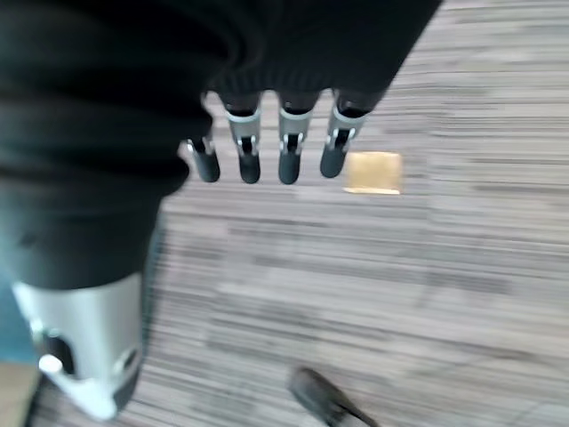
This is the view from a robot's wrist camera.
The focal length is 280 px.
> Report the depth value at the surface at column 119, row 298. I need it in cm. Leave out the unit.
7.1
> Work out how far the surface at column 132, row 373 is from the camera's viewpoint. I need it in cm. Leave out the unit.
8.3
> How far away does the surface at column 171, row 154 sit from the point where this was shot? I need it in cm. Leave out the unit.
6.6
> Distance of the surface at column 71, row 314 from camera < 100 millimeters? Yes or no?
Yes
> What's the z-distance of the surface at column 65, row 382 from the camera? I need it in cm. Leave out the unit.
7.5
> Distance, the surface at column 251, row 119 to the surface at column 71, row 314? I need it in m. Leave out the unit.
0.105
